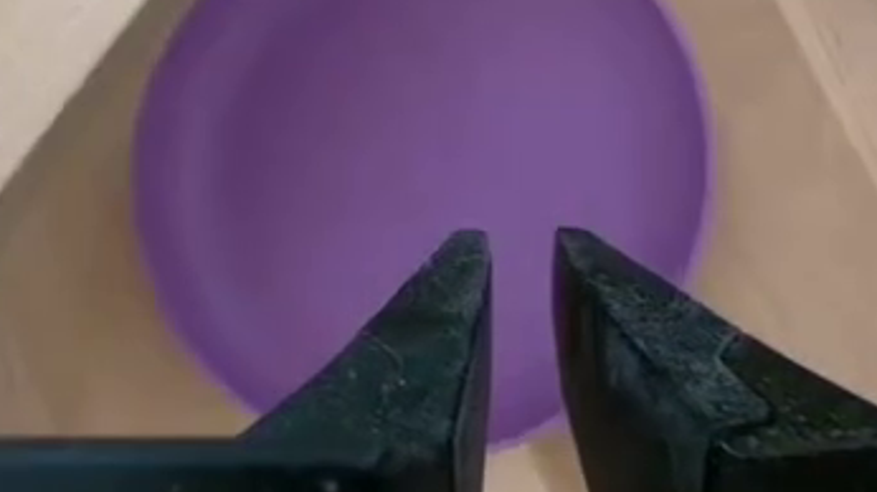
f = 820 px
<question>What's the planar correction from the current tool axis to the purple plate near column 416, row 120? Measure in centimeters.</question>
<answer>2.1 left and 4.2 down</answer>
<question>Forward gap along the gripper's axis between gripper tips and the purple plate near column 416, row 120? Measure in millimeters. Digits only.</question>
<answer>180</answer>
